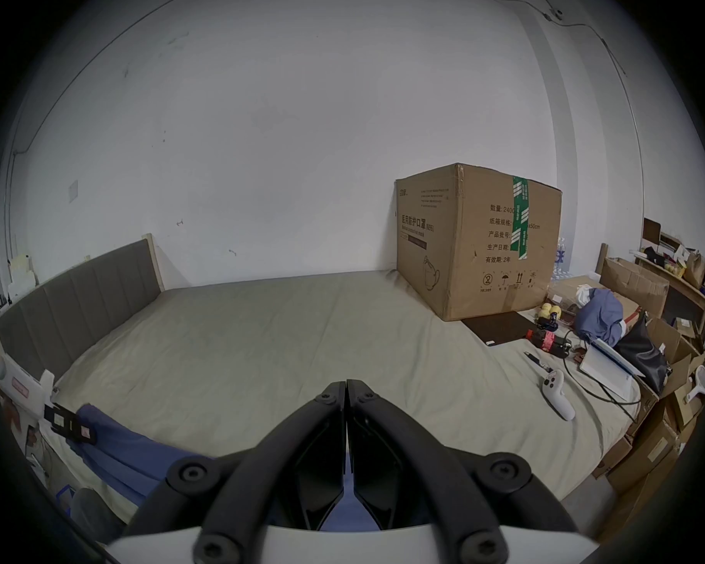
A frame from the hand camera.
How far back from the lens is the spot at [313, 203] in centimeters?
107.2
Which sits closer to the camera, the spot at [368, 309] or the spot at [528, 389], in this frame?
spot at [528, 389]
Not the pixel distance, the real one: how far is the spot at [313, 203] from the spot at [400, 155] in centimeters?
52.9
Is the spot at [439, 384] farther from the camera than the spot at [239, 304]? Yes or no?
No.
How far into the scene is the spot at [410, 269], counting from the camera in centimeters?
99.2
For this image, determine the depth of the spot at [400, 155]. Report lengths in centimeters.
102.4
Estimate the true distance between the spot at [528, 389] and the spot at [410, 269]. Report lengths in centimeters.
71.5
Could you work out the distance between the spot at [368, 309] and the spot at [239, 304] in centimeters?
54.4
